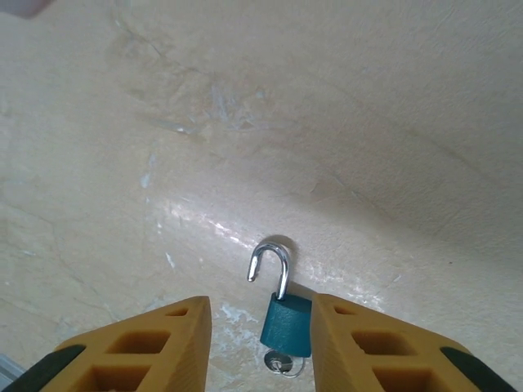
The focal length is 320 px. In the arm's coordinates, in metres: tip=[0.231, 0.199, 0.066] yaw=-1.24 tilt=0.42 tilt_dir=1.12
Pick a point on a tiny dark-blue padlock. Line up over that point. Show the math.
Tiny dark-blue padlock: pixel (288, 325)
Going straight down, the gripper lands at: (299, 248)
Error right in the picture ~ -0.003 m
Error up in the picture ~ -0.033 m
Picture right, in the arm's axes = (cos(yaw), sin(yaw)) = (cos(-1.24), sin(-1.24)) = (0.325, -0.946)
Picture up, in the arm's axes = (-sin(yaw), cos(yaw)) = (0.946, 0.325)
Move = error right * picture right + error up * picture up = -0.003 * (0.325, -0.946) + (-0.033) * (0.946, 0.325) = (-0.032, -0.008) m
Goal = tip + move = (0.231, 0.199) + (-0.032, -0.008) = (0.199, 0.191) m
Distance to move = sqrt((-0.032)**2 + (-0.008)**2) = 0.033 m
Lined up before the move (within 0.02 m)? 0.033 >= 0.02, so no
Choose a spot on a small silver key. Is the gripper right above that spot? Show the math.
Small silver key: pixel (282, 362)
Going straight down, the gripper lands at: (299, 248)
Error right in the picture ~ -0.007 m
Error up in the picture ~ -0.059 m
Picture right, in the arm's axes = (cos(yaw), sin(yaw)) = (cos(-1.24), sin(-1.24)) = (0.325, -0.946)
Picture up, in the arm's axes = (-sin(yaw), cos(yaw)) = (0.946, 0.325)
Move = error right * picture right + error up * picture up = -0.007 * (0.325, -0.946) + (-0.059) * (0.946, 0.325) = (-0.058, -0.013) m
Goal = tip + move = (0.231, 0.199) + (-0.058, -0.013) = (0.173, 0.186) m
Distance to move = sqrt((-0.058)**2 + (-0.013)**2) = 0.059 m
Lined up (within 0.02 m)? 0.059 >= 0.02, so no
